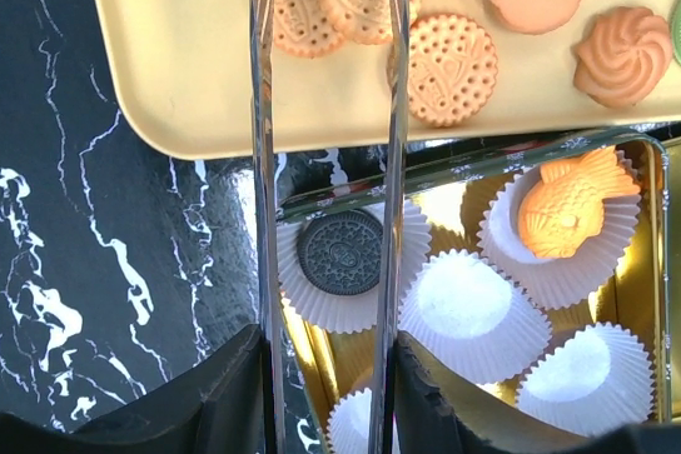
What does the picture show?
A gripper is held over a gold tin with white paper cups and a pale yellow tray of cookies.
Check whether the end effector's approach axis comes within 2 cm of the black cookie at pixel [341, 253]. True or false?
false
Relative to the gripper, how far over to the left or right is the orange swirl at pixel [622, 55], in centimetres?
12.6 cm right.
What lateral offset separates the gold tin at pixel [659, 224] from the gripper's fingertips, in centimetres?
Approximately 13.8 cm right.
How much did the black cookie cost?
I can't tell its price from the photo.
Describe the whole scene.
A pale yellow tray of cookies and an open gold-lined tin sit on a black marbled surface with white veins. The tin holds white paper cups, one with a black round cookie and another with an orange fish-shaped piece. A gripper with two long clear fingers reaches in from the bottom edge.
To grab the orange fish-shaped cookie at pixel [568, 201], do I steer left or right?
Right.
